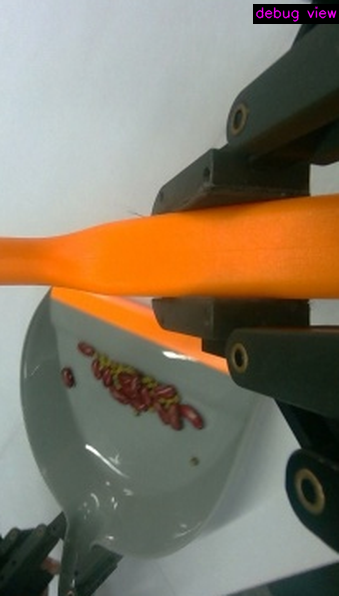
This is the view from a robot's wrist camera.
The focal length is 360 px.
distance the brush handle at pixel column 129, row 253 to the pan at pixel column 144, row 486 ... 22 cm
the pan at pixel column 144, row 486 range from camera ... 26 cm
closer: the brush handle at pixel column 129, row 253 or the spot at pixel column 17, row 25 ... the brush handle at pixel column 129, row 253
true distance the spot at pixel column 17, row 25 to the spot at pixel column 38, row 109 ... 7 cm
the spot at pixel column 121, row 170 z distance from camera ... 23 cm
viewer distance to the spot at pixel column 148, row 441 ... 25 cm
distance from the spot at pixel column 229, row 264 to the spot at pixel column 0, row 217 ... 30 cm
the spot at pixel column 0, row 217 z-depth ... 32 cm
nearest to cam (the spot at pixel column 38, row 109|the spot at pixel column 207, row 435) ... the spot at pixel column 207, row 435
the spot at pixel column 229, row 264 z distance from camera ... 8 cm
